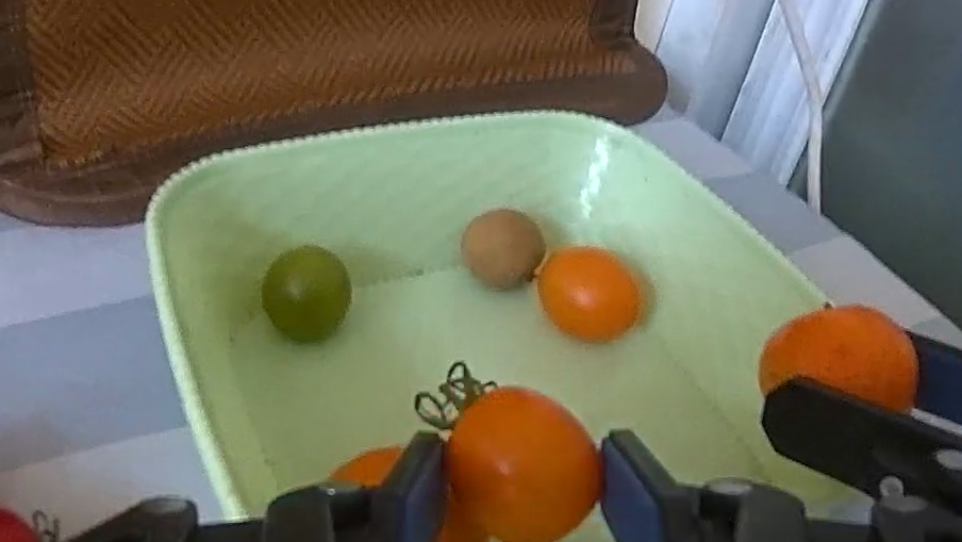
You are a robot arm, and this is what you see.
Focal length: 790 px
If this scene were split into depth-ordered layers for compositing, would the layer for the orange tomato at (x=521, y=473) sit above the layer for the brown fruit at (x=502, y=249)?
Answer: Yes
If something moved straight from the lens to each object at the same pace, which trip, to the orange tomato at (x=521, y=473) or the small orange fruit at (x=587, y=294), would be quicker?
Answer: The orange tomato
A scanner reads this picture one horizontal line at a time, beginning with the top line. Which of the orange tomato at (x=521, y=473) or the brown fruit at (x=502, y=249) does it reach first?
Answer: The brown fruit
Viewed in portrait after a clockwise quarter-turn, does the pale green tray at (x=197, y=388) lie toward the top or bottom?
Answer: Top
